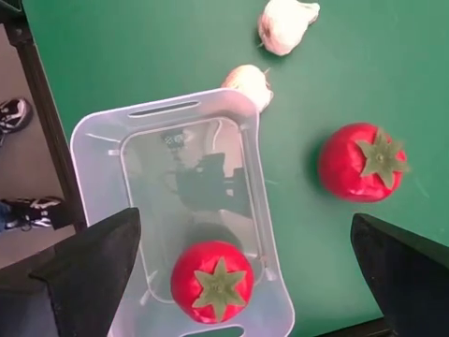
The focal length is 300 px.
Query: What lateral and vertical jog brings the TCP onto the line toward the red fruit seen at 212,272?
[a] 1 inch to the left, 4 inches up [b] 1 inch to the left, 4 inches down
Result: b
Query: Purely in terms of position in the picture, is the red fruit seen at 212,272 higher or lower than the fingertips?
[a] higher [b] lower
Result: b
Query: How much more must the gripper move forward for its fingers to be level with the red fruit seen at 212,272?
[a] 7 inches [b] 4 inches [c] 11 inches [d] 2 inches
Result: b
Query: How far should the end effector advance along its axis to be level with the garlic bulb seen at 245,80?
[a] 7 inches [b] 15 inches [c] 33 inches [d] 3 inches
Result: a
